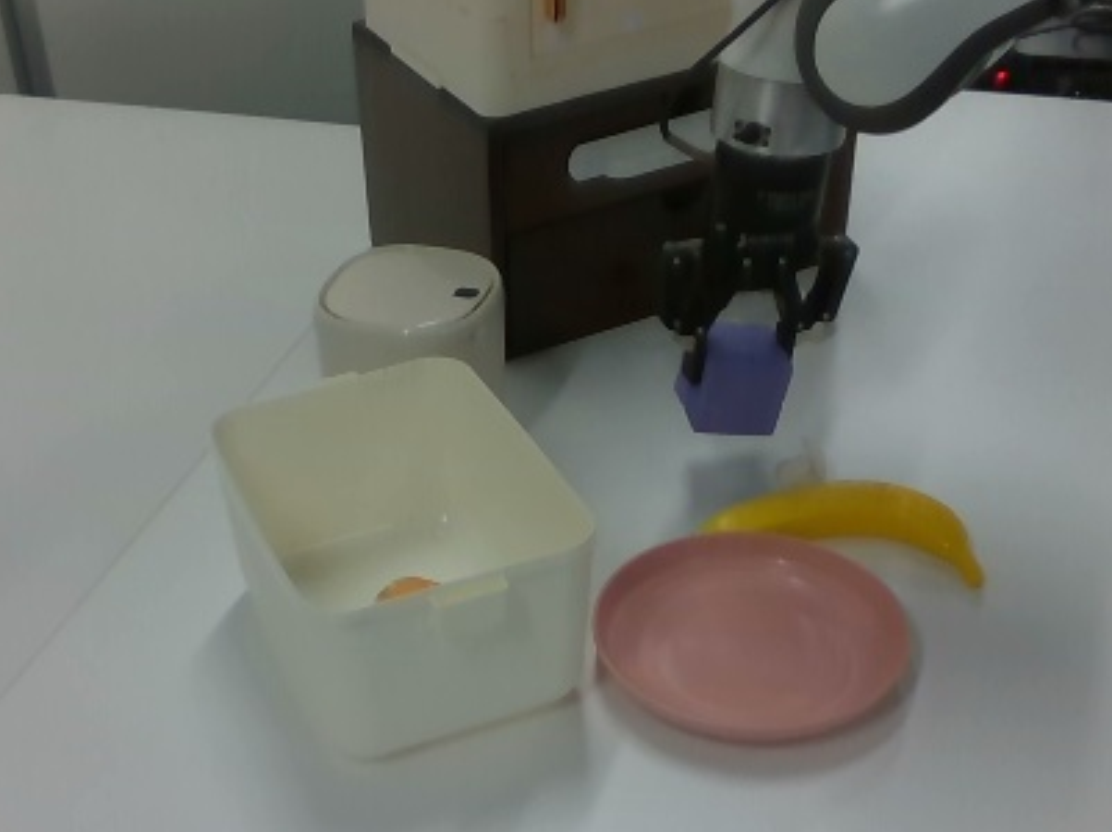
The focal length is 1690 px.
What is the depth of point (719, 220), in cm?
112.9
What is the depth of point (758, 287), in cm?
116.2
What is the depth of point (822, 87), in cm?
96.0
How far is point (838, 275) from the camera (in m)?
1.168
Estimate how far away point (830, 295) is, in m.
1.175
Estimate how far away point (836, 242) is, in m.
1.162
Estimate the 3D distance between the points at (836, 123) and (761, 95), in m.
0.054
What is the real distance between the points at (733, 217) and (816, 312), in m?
0.112
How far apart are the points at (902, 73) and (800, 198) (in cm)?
18.1
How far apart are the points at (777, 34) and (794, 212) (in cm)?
11.9
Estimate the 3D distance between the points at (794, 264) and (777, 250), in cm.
1.5
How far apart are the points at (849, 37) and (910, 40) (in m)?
0.033
